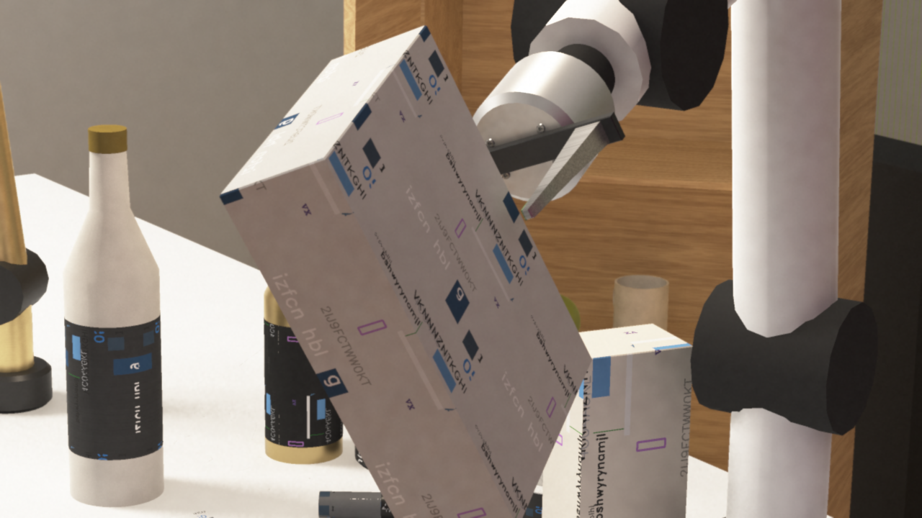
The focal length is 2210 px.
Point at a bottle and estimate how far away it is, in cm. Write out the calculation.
Position in the image: (112, 342)
Edge pixels: (107, 124), (116, 506)
Size in the image = sqrt((116 - 107)^2 + (506 - 124)^2) = 382 px
Physical size: about 30.6 cm
Depth = focal length * physical size / size in the image = 2210 * 30.6 / 382 = 177.0 cm
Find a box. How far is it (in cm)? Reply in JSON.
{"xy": [413, 283], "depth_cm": 105.2}
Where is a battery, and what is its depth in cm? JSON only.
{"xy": [353, 505], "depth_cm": 173.7}
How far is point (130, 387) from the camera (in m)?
1.742
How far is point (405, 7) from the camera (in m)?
2.794
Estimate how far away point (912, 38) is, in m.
5.166
